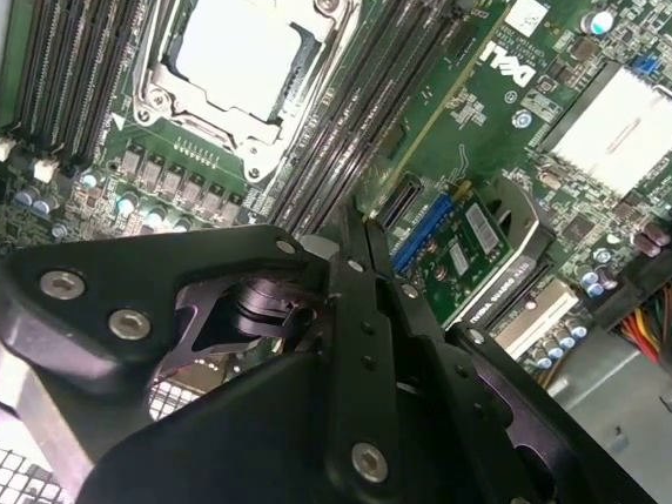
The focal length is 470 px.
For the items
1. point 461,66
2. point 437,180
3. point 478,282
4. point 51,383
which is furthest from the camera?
point 437,180

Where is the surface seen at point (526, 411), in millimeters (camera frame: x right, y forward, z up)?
(43, 106, -36)

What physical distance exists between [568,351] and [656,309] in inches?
2.39

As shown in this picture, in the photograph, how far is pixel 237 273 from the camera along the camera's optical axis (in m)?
0.100

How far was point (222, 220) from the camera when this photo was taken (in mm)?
237

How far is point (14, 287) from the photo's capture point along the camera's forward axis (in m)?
0.067

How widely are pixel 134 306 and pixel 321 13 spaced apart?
0.153 metres

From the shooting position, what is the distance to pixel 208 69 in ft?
0.635

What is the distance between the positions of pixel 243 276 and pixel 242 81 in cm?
12.2

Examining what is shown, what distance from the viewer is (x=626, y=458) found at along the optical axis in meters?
0.221

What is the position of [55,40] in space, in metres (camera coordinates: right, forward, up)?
(-0.119, 0.193, 0.090)

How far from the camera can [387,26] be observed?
7.43 inches

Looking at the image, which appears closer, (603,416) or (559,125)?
(559,125)

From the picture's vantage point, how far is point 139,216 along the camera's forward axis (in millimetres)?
237

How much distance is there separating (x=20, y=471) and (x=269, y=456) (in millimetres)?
172

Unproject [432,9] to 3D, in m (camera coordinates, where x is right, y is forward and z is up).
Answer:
(0.038, 0.184, 0.095)

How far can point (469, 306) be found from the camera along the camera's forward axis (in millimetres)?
176

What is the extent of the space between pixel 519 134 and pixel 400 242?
2.98 inches

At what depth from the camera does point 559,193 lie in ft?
0.745

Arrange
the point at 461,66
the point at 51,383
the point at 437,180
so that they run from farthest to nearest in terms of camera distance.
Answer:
the point at 437,180 → the point at 461,66 → the point at 51,383

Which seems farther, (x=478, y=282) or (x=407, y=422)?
(x=478, y=282)

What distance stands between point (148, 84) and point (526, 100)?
16.5 centimetres

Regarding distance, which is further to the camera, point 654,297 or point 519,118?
point 654,297
